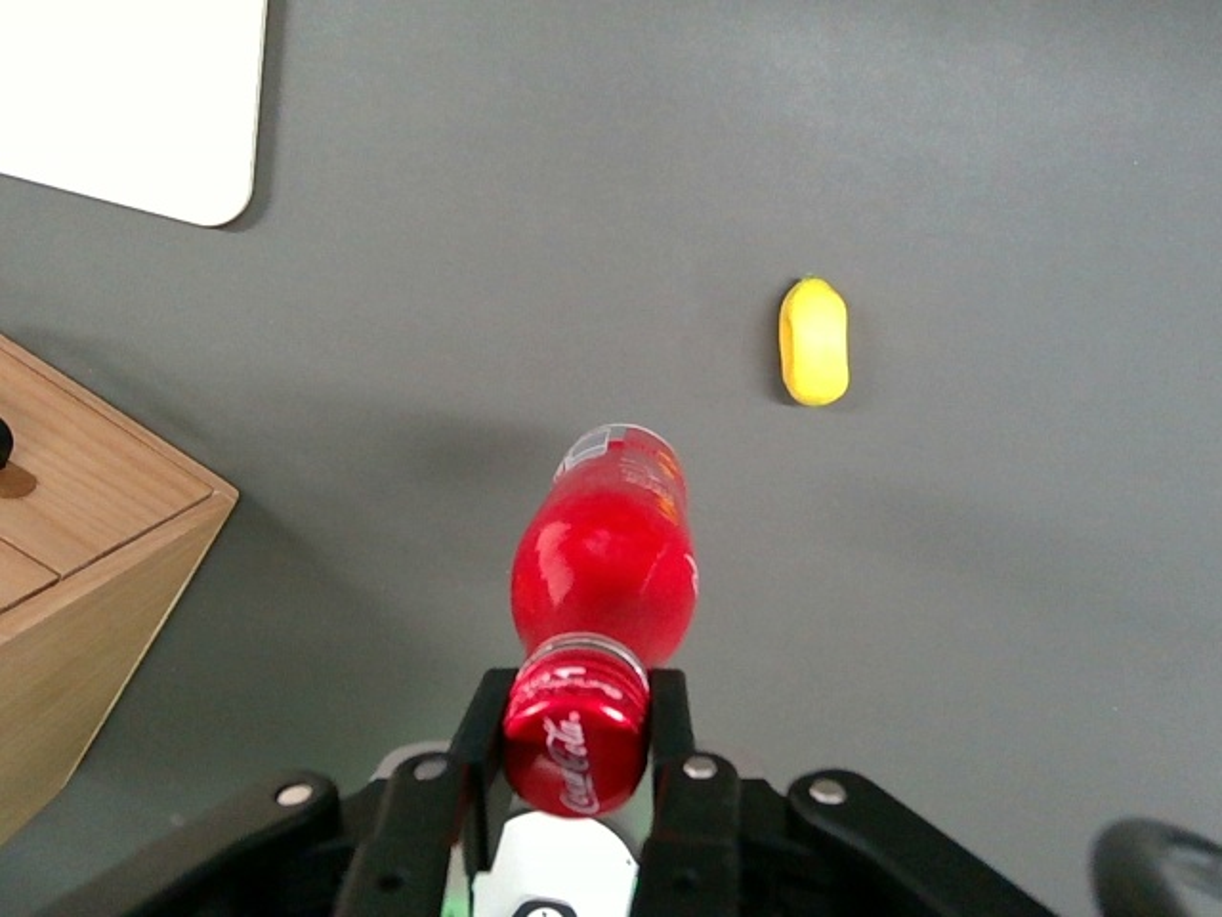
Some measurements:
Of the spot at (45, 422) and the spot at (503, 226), the spot at (503, 226) is lower.
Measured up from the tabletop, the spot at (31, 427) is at 0.073 metres.
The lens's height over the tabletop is 0.528 metres.
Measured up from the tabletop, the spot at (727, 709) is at 0.000 metres.
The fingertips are 0.397 metres off the tabletop.
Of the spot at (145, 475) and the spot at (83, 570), the spot at (145, 475) is lower.
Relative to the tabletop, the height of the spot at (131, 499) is 0.076 metres.
